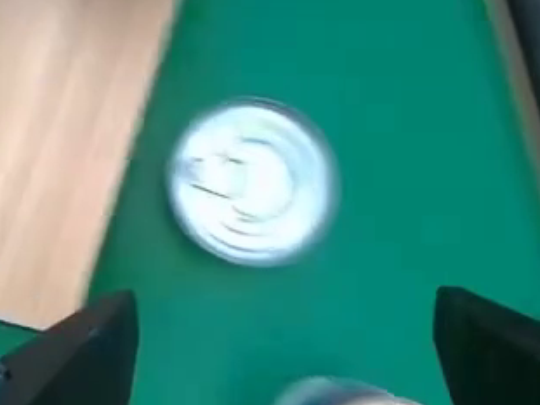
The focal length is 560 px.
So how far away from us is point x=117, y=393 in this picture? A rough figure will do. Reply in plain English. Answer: Roughly 92 mm.
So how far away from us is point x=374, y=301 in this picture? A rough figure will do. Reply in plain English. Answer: Roughly 335 mm.
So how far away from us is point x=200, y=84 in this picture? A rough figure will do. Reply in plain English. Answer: Roughly 320 mm.
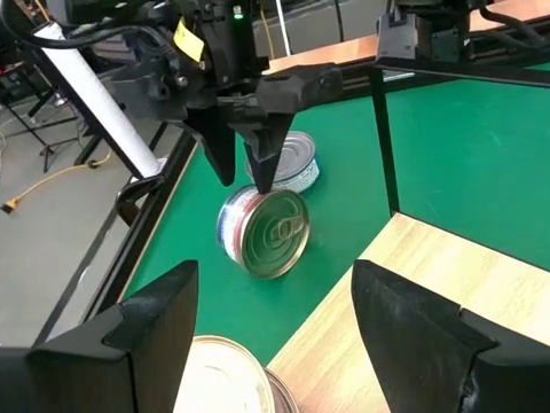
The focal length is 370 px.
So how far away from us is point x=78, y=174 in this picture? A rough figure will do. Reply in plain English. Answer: Roughly 2227 mm.
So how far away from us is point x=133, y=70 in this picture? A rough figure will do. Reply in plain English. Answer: Roughly 223 mm.
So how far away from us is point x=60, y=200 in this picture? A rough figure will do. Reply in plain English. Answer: Roughly 2103 mm.
